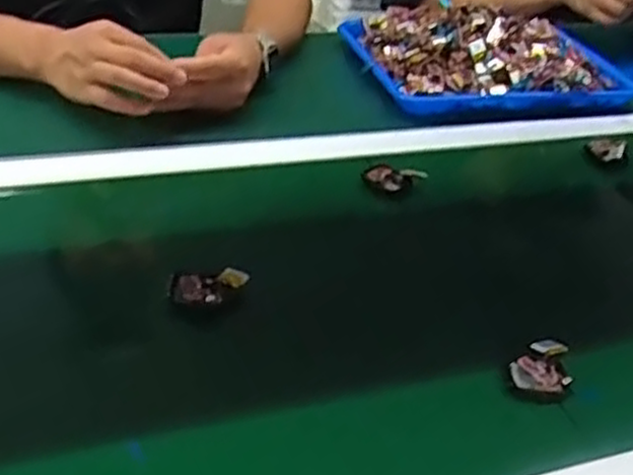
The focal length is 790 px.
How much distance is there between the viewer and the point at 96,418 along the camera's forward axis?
858 millimetres

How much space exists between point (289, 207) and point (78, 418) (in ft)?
1.123

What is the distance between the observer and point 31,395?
0.858 metres

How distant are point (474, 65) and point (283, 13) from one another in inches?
9.96

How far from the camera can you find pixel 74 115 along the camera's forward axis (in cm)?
83.0

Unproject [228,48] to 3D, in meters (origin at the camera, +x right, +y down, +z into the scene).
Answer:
(-0.089, -0.191, 0.808)

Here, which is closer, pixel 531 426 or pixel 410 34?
pixel 531 426

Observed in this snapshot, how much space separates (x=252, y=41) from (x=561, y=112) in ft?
1.224

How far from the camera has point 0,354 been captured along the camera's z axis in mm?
852

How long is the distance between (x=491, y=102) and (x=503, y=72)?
0.143 ft

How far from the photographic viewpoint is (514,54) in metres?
0.951

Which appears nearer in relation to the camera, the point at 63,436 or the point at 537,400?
the point at 537,400

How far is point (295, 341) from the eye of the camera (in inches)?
30.13

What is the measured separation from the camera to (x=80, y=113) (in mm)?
829

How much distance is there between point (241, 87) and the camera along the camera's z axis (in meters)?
0.808

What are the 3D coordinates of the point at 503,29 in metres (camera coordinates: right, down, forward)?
(0.227, -0.251, 0.965)

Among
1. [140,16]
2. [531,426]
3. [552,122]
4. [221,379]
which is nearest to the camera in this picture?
[531,426]

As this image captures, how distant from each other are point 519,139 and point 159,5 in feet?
1.685

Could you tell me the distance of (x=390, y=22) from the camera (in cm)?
102.3

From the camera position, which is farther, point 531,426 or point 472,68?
point 472,68

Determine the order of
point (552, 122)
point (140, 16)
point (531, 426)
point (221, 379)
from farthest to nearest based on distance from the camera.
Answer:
point (140, 16) > point (552, 122) > point (221, 379) > point (531, 426)

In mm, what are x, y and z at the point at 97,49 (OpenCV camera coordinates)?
(-204, -175, 745)

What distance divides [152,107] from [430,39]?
0.380 meters
